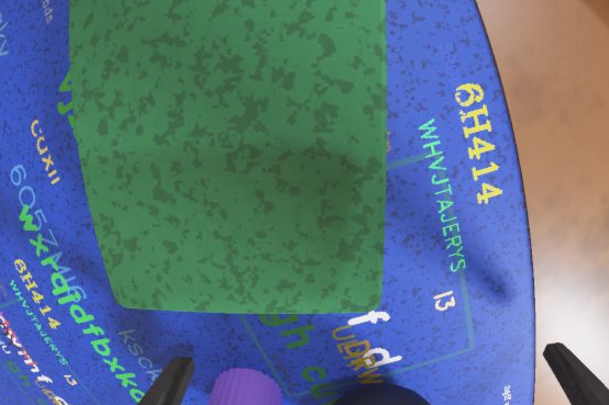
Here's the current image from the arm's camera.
Quick one: gripper-relative move to the sponge near <233, 117>, all three components in inches? Positive means right and down and forward.
(-1.1, -2.6, -0.5)
Quick one: gripper-relative move to the spot at <526, 93>, all three components in inches? Use signs: + is right and down and forward.
(+1.4, -2.8, +0.6)
